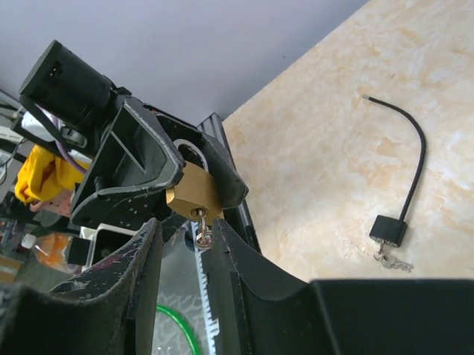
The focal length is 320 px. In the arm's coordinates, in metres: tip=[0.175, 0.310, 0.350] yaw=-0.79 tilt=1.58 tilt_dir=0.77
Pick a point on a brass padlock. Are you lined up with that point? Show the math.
Brass padlock: pixel (193, 195)
Where the gripper would land if it went straight down: (396, 351)
Error right in the picture ≈ -0.004 m
Error up in the picture ≈ 0.023 m
Picture right, in the arm's axes = (cos(yaw), sin(yaw)) = (cos(-0.79), sin(-0.79)) = (0.704, -0.710)
Picture up, in the arm's axes = (-sin(yaw), cos(yaw)) = (0.710, 0.704)
Move = error right · picture right + error up · picture up = -0.004 · (0.704, -0.710) + 0.023 · (0.710, 0.704) = (0.014, 0.019) m
New position = tip + move = (0.175, 0.310) + (0.014, 0.019) = (0.189, 0.329) m
Length of the move = √(0.014² + 0.019²) = 0.024 m
Lined up (within 0.02 m)? 0.024 ≥ 0.02, so no
